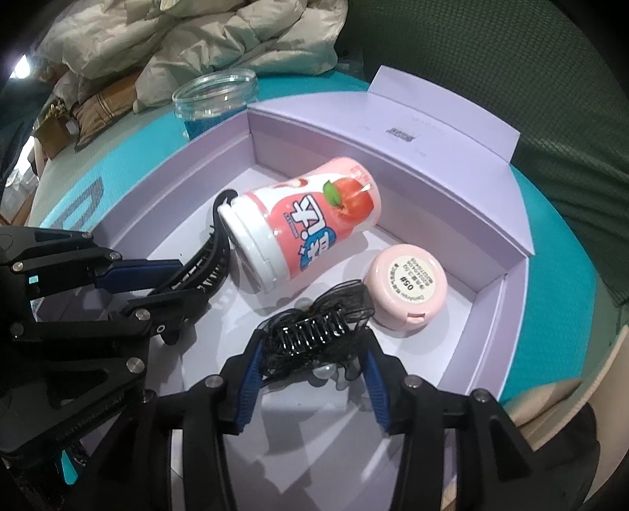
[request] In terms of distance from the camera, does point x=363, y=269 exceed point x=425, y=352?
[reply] Yes.
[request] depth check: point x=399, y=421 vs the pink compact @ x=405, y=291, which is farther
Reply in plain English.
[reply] Ranking point x=399, y=421 and the pink compact @ x=405, y=291 by depth, the farther comes out as the pink compact @ x=405, y=291.
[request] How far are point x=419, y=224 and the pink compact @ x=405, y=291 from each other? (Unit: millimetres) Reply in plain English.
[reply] Point x=419, y=224 and the pink compact @ x=405, y=291 are 47 millimeters apart.
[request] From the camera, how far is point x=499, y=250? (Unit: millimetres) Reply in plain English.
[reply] The distance from the camera to point x=499, y=250 comes out to 110 millimeters.
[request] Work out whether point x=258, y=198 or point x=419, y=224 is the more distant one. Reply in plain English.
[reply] Comparing point x=258, y=198 with point x=419, y=224, the object at greater depth is point x=419, y=224.
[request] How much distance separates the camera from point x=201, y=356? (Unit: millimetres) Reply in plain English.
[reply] The depth of point x=201, y=356 is 127 millimeters.
